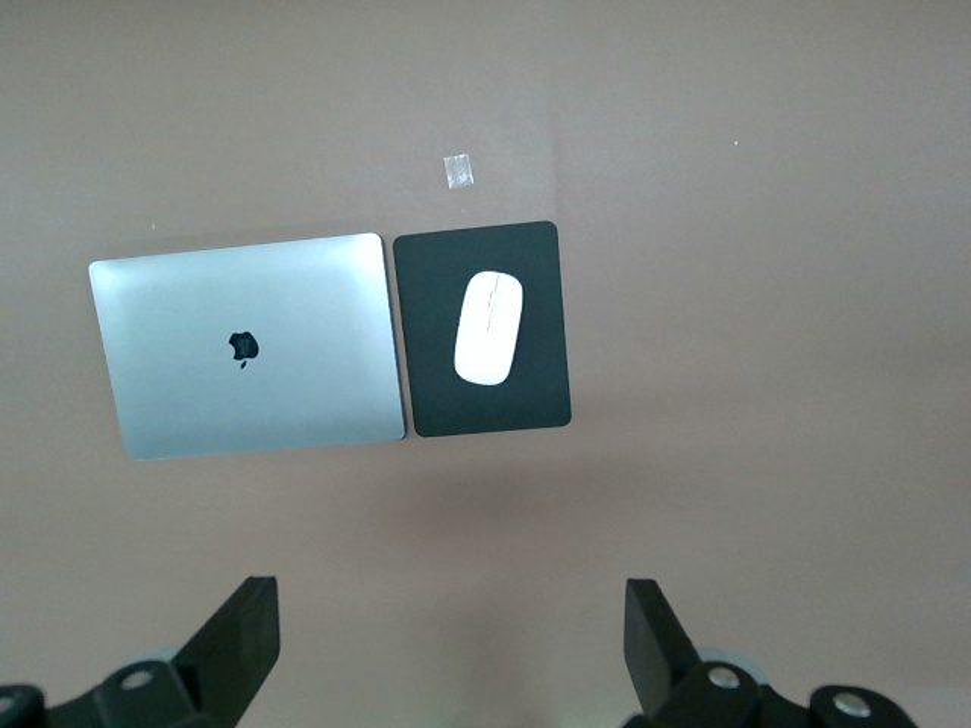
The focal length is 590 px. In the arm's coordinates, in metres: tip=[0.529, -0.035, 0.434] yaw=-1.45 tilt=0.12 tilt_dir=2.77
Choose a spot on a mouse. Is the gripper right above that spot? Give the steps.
Mouse: pixel (487, 334)
Spot straight below the gripper: (504, 348)
Gap right in the image ≈ -0.016 m
Gap up in the image ≈ 0.014 m
Image right, in the arm's axes = (cos(yaw), sin(yaw)) = (cos(-1.45), sin(-1.45)) = (0.121, -0.993)
Image up, in the arm's axes = (-sin(yaw), cos(yaw)) = (0.993, 0.121)
Move = gap right · image right + gap up · image up = -0.016 · (0.121, -0.993) + 0.014 · (0.993, 0.121) = (0.012, 0.018) m
Target = tip + move = (0.529, -0.035) + (0.012, 0.018) = (0.541, -0.017) m
Length of the move = √(0.012² + 0.018²) = 0.022 m
Lined up (within 0.02 m)? 0.022 ≥ 0.02, so no
